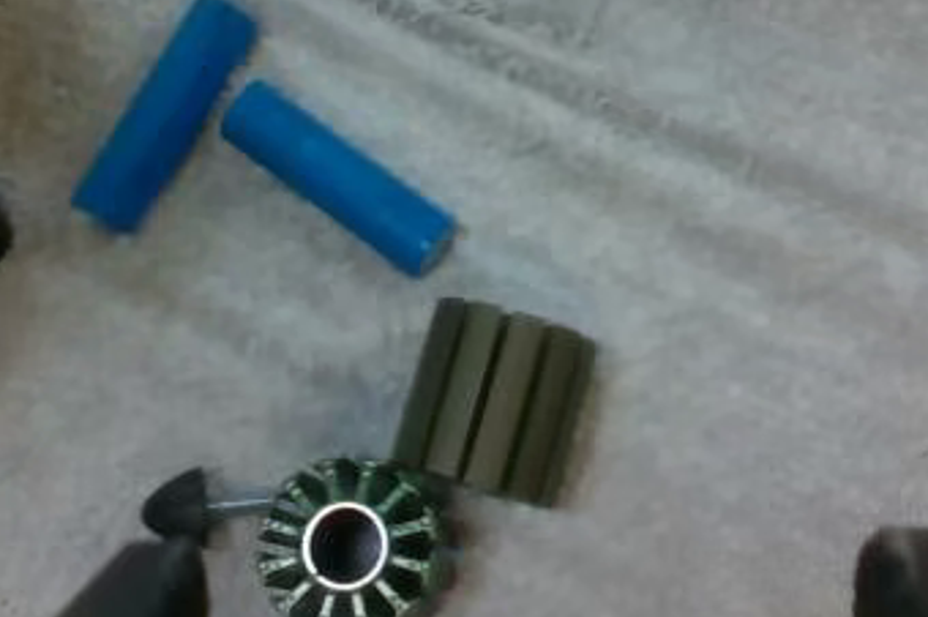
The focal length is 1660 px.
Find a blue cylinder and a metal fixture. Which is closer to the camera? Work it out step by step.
Blue cylinder: at (266, 124), depth ≈ 42.1 cm
Metal fixture: at (350, 550), depth ≈ 36.9 cm
Depths: 36.9 < 42.1
Closer: metal fixture
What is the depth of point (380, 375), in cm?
41.4
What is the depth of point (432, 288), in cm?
41.8
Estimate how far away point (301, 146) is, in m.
0.418
